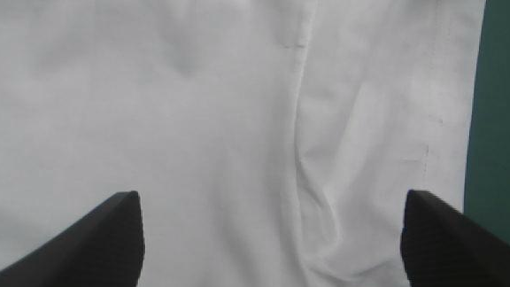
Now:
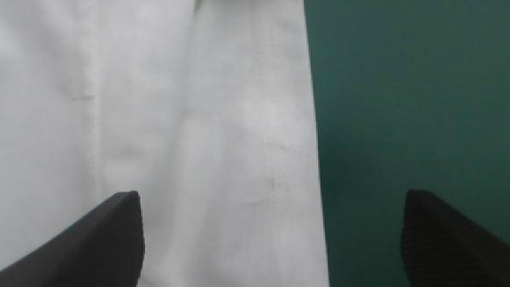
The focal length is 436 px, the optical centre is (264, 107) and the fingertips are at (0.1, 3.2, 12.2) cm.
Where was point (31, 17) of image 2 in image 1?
out of view
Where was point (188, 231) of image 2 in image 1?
[349, 171]
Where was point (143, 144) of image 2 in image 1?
[336, 89]
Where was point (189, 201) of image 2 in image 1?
[354, 148]
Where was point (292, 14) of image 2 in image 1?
[473, 10]
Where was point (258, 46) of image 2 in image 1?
[435, 33]
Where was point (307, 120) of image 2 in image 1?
[465, 103]
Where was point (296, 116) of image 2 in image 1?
[456, 98]
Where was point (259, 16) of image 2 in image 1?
[443, 7]
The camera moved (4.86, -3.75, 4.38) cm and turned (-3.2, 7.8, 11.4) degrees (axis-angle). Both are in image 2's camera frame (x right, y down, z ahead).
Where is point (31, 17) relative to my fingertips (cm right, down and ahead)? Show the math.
Match in image 1: out of view, so can't triangulate
Depth ≈ 18.6 cm
Right of the camera = (x − centre x) × depth / focal length = (31 − 264) × 18.6 / 436 = -9.9 cm
Down from the camera = (y − centre y) × depth / focal length = (17 − 107) × 18.6 / 436 = -3.8 cm
Offset = (right, down, depth) − fingertips = (-9.9, -3.8, 18.6) − (0.1, 3.2, 12.2) = (-10.0, -7.0, 6.4) cm
Between the fingers? no
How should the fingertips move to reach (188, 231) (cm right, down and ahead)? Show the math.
Match in image 1: (349, 171)
Lens distortion: small
With the camera's turn undone = (349, 171) rotated by (3.2, -7.8, -11.4) degrees = (297, 134)
Parallax in x = 297 − 188 = 109 px
Pixels from centre = 297 − 264 = 33 px
Depth = (focal length × move right − pixels from centre × move ahead) / parallax = (436 × 4.86 − 33 × 4.38) / 109 = (2118.96 − 144.54) / 109 = 1974.42 / 109 = 18.1 cm
Right of the camera = (x − centre x) × depth / focal length = (188 − 264) × 18.1 / 436 = -3.2 cm
Down from the camera = (y − centre y) × depth / focal length = (231 − 107) × 18.1 / 436 = 5.1 cm
Offset = (right, down, depth) − fingertips = (-3.2, 5.1, 18.1) − (0.1, 3.2, 12.2) = (-3.3, 1.9, 5.9) cm
Between the fingers? no
